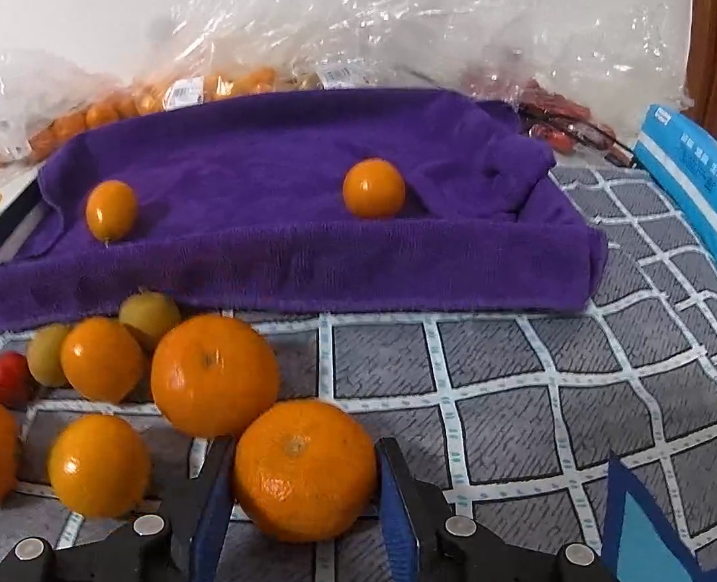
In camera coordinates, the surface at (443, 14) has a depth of 27.6 centimetres.
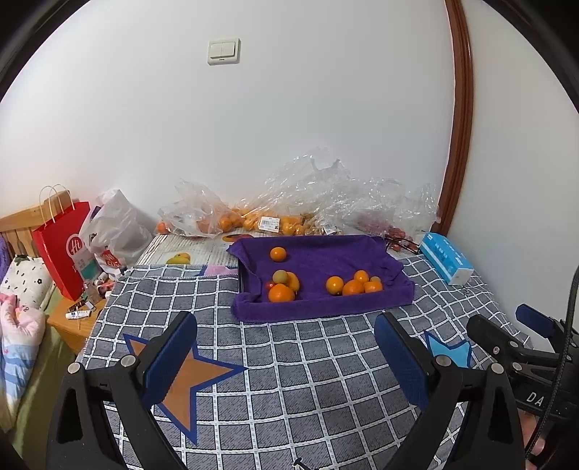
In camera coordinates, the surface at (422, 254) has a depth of 53.0 centimetres.
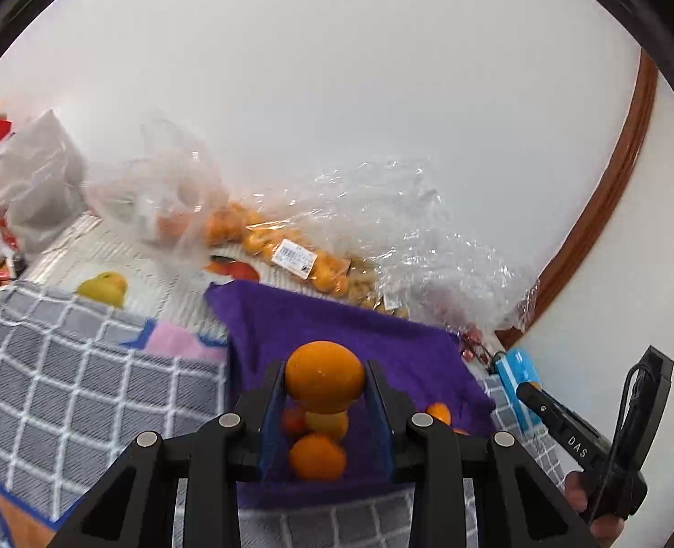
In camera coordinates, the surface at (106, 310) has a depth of 19.2 centimetres.
